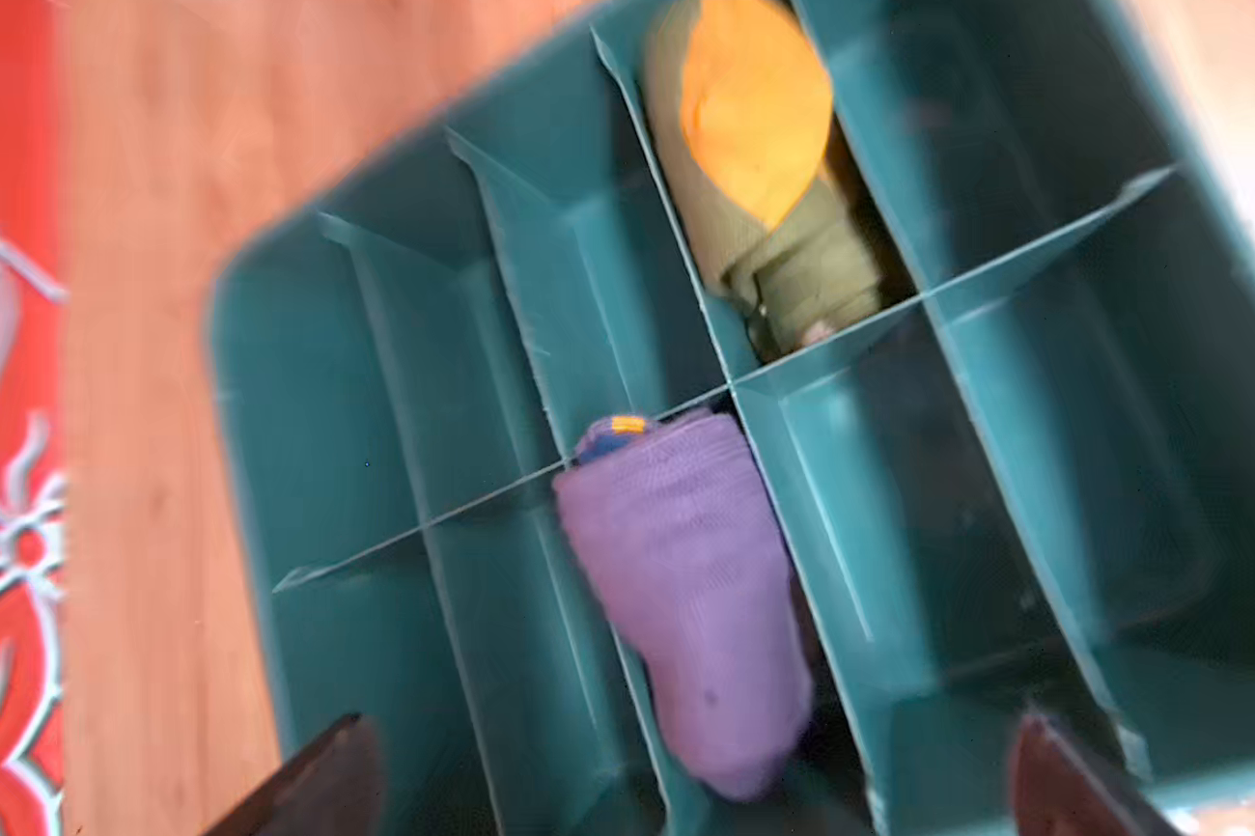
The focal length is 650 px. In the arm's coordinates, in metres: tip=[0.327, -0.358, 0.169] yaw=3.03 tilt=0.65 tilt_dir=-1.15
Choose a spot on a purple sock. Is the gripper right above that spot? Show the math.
Purple sock: pixel (689, 600)
Spot straight below the gripper: (811, 588)
Gap right in the picture ≈ -0.026 m
Gap up in the picture ≈ 0.002 m
Picture right, in the arm's axes = (cos(yaw), sin(yaw)) = (cos(3.03), sin(3.03)) = (-0.994, 0.111)
Picture up, in the arm's axes = (-sin(yaw), cos(yaw)) = (-0.111, -0.994)
Move = gap right * picture right + gap up * picture up = -0.026 * (-0.994, 0.111) + 0.002 * (-0.111, -0.994) = (0.026, -0.005) m
Target = tip + move = (0.327, -0.358) + (0.026, -0.005) = (0.353, -0.363) m
Length of the move = sqrt(0.026^2 + (-0.005)^2) = 0.026 m
Lined up (within 0.02 m)? 0.026 >= 0.02, so no
